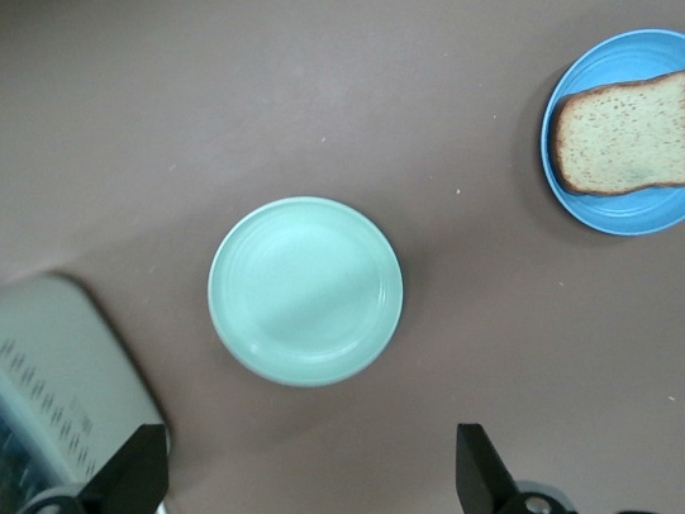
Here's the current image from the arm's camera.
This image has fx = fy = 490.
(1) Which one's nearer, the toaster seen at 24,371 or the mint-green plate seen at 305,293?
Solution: The toaster.
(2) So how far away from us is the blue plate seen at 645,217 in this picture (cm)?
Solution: 50.5 cm.
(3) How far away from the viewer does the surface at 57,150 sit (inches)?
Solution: 19.3 in.
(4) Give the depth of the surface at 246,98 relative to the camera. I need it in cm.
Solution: 48.3 cm.
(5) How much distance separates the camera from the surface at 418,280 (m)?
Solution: 0.526 m.
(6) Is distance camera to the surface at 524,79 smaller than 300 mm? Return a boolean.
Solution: False
